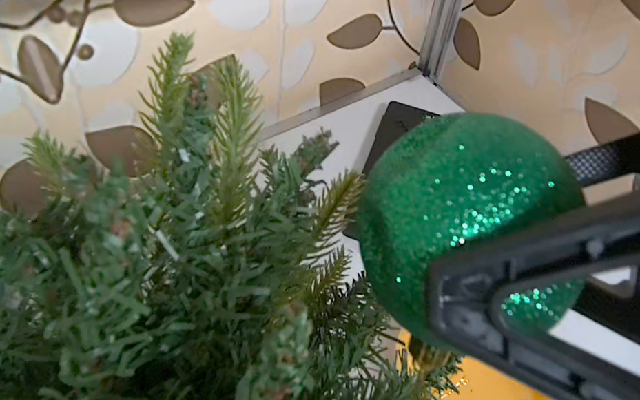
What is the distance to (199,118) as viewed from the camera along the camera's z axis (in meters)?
0.14

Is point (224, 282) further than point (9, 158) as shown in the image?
No

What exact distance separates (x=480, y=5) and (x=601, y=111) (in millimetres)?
243

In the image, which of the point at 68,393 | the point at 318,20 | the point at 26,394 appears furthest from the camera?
the point at 318,20

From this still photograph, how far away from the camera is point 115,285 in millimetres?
105

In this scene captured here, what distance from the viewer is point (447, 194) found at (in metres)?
0.10

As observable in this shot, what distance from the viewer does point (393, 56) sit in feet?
2.54

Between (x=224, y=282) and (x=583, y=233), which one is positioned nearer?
(x=583, y=233)

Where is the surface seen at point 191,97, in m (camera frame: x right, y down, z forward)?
(-0.038, -0.029, 0.136)

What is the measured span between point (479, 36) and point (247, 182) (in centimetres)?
70.4

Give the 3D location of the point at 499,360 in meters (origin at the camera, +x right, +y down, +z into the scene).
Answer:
(0.036, 0.030, 0.092)

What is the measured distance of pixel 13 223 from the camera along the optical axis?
119 millimetres

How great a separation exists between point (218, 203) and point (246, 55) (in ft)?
1.63

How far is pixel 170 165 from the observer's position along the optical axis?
14.1cm

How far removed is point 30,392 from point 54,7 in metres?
0.41

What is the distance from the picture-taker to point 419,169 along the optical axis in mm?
100

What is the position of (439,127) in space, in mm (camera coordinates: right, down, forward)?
(28, -16, 105)

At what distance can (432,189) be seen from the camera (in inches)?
3.84

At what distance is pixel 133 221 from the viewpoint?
10.1 cm

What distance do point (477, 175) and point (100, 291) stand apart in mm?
86

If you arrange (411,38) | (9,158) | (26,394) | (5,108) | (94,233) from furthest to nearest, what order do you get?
1. (411,38)
2. (9,158)
3. (5,108)
4. (26,394)
5. (94,233)

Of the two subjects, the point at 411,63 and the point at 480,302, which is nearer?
the point at 480,302

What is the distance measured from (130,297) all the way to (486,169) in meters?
0.08
